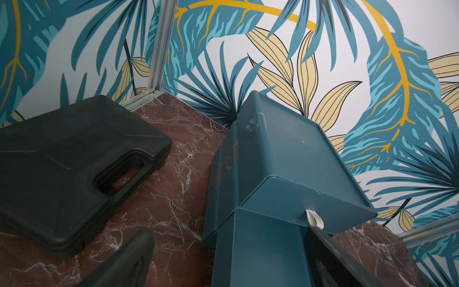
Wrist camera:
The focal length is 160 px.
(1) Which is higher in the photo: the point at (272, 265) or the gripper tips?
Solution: the gripper tips
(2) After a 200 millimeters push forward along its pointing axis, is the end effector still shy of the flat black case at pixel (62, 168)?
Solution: no
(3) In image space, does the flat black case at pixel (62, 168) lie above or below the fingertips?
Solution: above
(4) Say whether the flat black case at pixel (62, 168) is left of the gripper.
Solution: yes
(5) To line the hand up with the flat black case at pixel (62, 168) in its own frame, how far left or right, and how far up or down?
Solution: left: 237 millimeters / down: 45 millimeters
